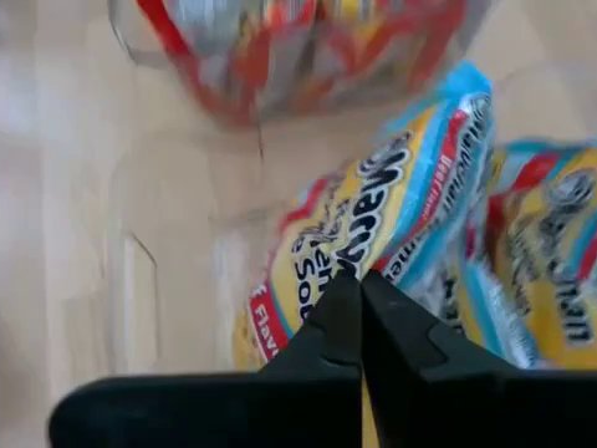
Say which is nearer to the lens: point [5, 147] or point [189, 224].
point [189, 224]

If I'm looking through this camera, how far away is point [23, 130]? (in cm) Leave out the unit.
37.9

Point [224, 346]: more than 16 cm from the lens or not?
Yes.

I want to know how far point [224, 346] is from point [189, 224]. (in cm) Leave out the unit.
9.8

closest to cam between point [325, 79] and point [9, 228]?
point [325, 79]

Estimate the camera's range to point [85, 42]. (in cm) Leave out the unit.
39.9

From point [85, 42], how far is point [9, 228]? (in cm) Leave out the unit.
18.8

In three-dimensional space, how far apart are point [23, 130] and point [5, 147]? (in cm) Leave out the unit.
2.1

